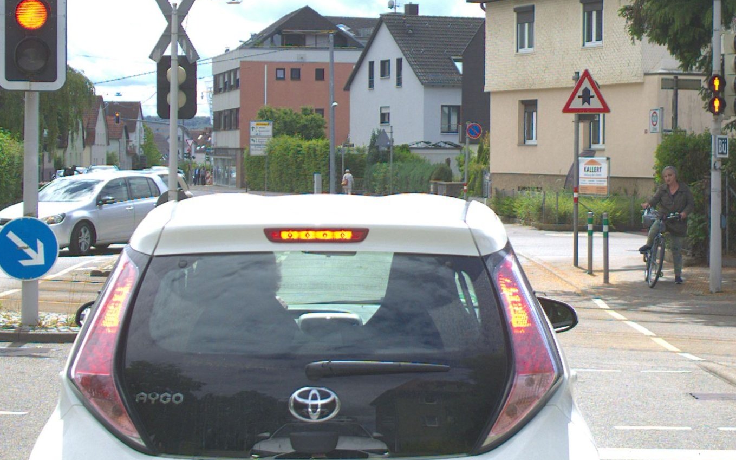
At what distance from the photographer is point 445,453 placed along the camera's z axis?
491 centimetres

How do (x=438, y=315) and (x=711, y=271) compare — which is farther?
(x=711, y=271)

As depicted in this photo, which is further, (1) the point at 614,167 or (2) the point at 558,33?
(2) the point at 558,33

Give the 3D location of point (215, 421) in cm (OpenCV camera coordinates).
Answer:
(-41, 51, 498)

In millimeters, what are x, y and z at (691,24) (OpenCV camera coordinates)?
(4532, -2853, 25881)

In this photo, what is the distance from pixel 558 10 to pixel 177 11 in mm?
26910

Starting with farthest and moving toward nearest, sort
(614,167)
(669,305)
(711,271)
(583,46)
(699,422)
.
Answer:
(583,46) > (614,167) > (711,271) > (669,305) > (699,422)

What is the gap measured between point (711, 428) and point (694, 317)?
10.6 meters

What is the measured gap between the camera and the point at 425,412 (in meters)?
4.96

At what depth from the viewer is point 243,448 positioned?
4927 mm

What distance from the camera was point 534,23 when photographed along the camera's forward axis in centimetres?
5658

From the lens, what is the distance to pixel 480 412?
4970 millimetres

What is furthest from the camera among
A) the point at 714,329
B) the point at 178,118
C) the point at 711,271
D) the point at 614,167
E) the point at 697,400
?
the point at 614,167

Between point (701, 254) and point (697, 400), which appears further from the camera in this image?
point (701, 254)

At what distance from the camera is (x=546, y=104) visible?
5642 centimetres

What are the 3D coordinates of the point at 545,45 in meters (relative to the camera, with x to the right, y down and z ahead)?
(5.37, -5.53, 55.98)

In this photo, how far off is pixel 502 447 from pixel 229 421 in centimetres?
74

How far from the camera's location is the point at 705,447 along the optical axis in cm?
1113

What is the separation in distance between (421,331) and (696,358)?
41.8 feet

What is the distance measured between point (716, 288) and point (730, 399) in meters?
12.0

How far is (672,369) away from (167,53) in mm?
15099

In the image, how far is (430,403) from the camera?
496 cm

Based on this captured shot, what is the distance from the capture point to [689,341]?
19538 mm
